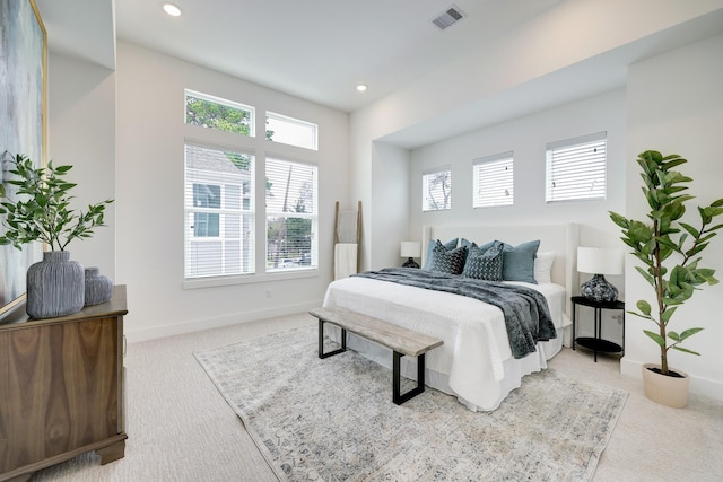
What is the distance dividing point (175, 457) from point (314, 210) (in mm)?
3643

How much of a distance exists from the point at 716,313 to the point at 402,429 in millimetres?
2479

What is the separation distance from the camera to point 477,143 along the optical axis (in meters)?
4.31

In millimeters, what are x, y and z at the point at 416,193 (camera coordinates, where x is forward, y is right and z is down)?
(5223, 964, -835)

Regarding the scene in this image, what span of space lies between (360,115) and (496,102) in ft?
7.48

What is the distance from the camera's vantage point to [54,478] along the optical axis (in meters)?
1.47

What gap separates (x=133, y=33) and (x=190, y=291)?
287cm

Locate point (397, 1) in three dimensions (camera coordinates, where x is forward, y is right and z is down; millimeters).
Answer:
(2652, 318, -2141)

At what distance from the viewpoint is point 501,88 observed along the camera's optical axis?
311 centimetres

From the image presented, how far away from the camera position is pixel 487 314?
2.14 m

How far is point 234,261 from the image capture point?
4062mm

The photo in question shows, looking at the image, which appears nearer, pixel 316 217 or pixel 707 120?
pixel 707 120

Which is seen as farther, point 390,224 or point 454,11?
point 390,224

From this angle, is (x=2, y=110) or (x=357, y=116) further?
(x=357, y=116)

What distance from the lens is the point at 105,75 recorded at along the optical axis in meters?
2.88

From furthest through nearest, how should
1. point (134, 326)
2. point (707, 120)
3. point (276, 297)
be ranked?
point (276, 297) → point (134, 326) → point (707, 120)

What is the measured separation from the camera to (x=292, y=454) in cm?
163

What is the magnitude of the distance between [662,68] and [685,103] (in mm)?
356

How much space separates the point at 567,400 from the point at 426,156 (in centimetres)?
390

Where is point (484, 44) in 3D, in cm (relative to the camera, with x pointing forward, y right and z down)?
(321, 133, -213)

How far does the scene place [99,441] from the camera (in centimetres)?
151

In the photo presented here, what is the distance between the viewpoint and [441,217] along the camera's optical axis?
15.8 feet

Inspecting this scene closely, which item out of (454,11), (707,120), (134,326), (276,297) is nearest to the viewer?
(707,120)
